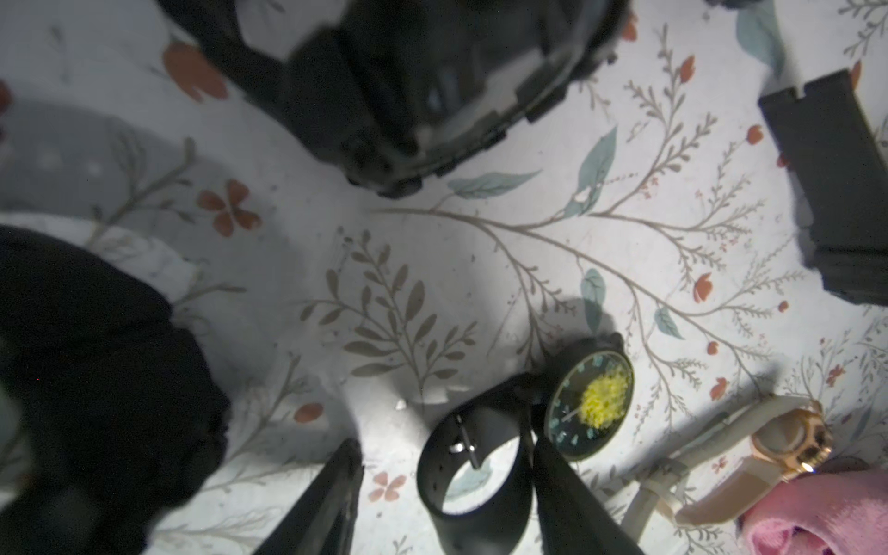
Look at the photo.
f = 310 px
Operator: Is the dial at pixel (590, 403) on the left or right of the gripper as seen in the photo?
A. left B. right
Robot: B.
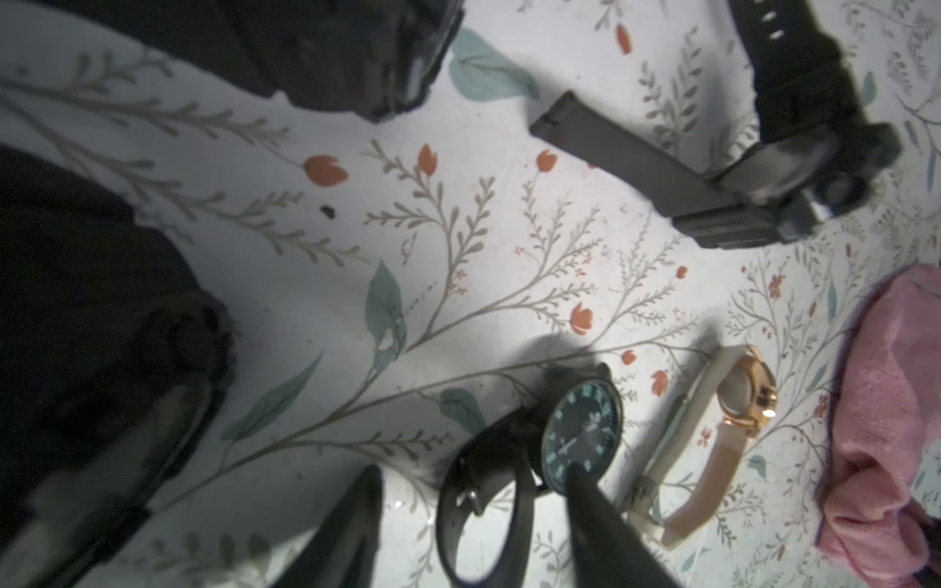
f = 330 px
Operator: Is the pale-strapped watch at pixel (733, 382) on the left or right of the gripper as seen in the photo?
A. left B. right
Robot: B.
